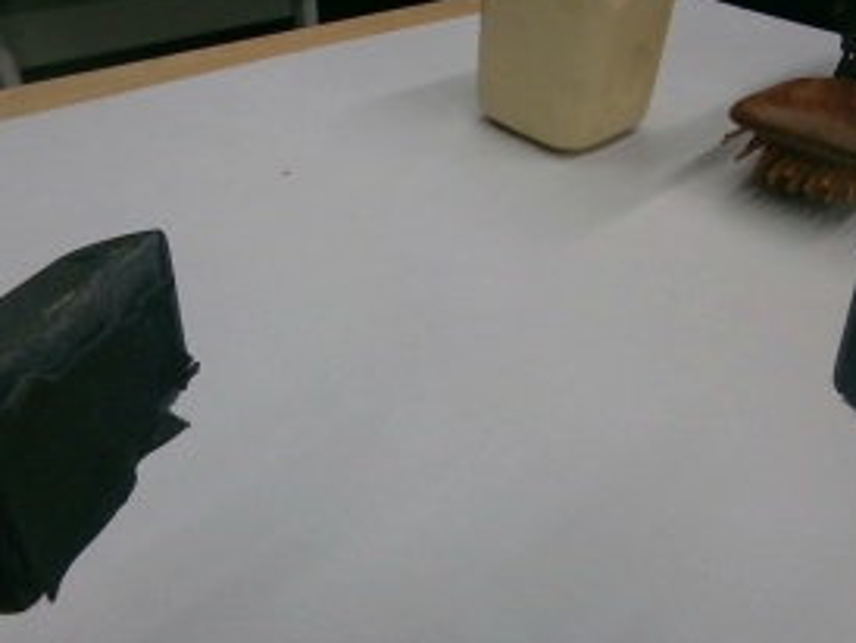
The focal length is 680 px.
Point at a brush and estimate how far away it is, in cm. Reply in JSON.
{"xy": [832, 123], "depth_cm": 32.0}
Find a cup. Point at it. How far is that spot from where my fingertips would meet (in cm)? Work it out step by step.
Where the fingertips would meet: at (522, 296), depth ≈ 11.2 cm
Cup: at (579, 26), depth ≈ 32.4 cm
Ahead = object depth − fingertip depth = 32.4 − 11.2 = 21.2 cm
Right of the fingertips ≈ 4.6 cm
Down from the fingertips ≈ -12.6 cm
Total distance = √(ahead² + right² + down²) = √(21.2² + 4.6² + (-12.6)²) = 25.1 cm
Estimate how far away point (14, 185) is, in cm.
31.5
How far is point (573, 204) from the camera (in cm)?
33.3
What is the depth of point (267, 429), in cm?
21.1
